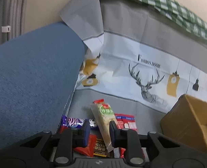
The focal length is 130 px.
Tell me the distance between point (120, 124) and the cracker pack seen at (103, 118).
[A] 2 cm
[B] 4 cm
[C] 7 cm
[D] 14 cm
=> [C]
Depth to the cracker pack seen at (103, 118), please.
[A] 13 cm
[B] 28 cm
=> [B]
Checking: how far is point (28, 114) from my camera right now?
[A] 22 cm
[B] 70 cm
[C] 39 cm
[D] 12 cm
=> [D]
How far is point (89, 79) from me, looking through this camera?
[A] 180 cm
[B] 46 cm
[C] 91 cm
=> [B]
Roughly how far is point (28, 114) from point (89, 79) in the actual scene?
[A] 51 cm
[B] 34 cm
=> [B]
